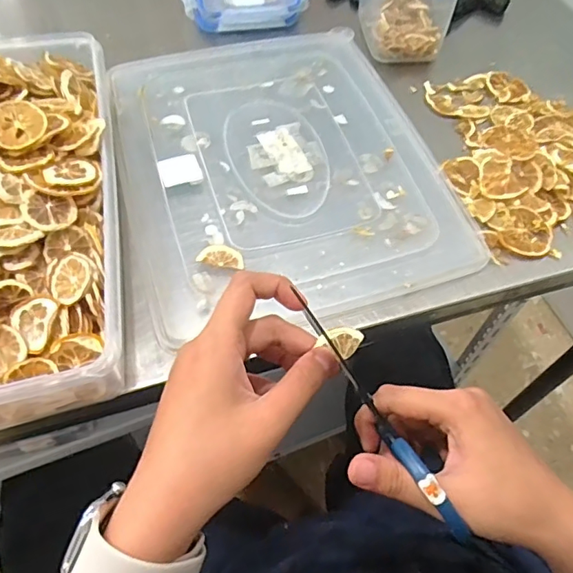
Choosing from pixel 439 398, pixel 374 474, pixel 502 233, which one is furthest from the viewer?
pixel 502 233

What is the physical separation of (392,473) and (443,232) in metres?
0.23

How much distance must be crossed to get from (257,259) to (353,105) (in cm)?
21.7

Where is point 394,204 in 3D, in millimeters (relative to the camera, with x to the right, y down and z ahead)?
(96, -73, 452)

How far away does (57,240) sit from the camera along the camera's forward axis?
381 millimetres

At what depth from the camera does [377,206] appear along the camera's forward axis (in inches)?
17.77

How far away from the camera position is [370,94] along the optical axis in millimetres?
535

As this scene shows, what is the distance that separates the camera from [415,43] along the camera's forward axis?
567 millimetres

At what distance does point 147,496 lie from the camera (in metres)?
0.24

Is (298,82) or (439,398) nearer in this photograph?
(439,398)

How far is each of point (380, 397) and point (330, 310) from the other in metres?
0.10

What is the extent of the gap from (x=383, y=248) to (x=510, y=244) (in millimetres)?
111

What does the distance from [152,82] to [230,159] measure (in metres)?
0.15

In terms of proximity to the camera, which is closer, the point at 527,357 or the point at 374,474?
the point at 374,474

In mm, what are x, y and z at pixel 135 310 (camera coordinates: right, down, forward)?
(-118, 19, 396)

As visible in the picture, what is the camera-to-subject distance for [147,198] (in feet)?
1.46

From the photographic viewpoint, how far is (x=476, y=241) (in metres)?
0.44

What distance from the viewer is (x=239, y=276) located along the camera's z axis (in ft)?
0.93

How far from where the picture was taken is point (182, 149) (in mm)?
480

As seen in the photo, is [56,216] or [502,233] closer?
[56,216]

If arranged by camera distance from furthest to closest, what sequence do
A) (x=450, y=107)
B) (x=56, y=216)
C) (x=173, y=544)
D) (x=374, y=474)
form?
(x=450, y=107) → (x=56, y=216) → (x=374, y=474) → (x=173, y=544)

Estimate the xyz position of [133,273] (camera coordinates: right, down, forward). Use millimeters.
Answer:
(-123, -10, 410)

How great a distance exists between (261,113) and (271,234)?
15.1 cm
